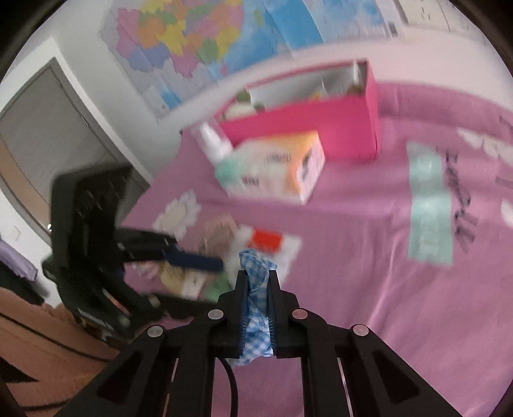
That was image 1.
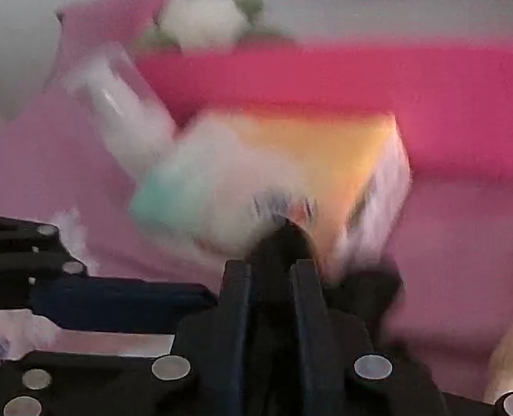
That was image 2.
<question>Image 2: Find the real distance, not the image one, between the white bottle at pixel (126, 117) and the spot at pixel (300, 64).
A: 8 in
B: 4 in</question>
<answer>B</answer>
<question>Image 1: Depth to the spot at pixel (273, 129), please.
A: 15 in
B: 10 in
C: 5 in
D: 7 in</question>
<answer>B</answer>
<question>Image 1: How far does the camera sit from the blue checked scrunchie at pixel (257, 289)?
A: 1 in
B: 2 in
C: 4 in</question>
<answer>C</answer>
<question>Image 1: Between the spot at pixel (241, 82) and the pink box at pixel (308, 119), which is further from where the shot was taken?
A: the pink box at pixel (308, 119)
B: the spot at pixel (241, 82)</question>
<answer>B</answer>
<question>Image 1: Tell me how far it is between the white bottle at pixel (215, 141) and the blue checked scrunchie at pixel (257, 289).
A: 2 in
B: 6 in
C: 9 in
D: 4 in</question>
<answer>C</answer>
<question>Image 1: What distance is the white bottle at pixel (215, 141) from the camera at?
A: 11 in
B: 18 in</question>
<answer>A</answer>
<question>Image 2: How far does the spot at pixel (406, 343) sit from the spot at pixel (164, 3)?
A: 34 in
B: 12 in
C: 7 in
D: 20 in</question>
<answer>B</answer>
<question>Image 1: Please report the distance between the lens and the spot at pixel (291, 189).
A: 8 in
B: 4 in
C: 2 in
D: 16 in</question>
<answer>A</answer>
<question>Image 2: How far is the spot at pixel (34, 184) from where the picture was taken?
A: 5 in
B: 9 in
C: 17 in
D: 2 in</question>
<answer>C</answer>
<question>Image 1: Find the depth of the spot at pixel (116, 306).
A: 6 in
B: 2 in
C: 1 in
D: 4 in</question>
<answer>D</answer>
